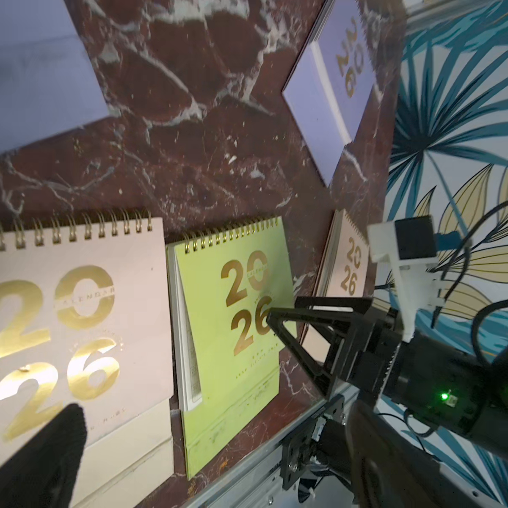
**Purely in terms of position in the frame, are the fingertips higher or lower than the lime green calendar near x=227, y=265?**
lower

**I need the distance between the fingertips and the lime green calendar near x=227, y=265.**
0.161 metres

